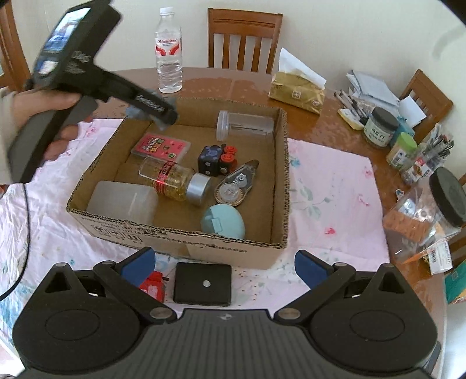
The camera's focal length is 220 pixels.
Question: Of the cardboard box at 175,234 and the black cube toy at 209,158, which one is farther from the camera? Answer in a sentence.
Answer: When the black cube toy at 209,158 and the cardboard box at 175,234 are compared by camera distance, the farther is the black cube toy.

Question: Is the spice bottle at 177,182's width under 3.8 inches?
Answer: yes

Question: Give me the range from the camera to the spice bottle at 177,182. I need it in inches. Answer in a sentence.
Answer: From where the picture was taken, the spice bottle at 177,182 is about 10 inches away.

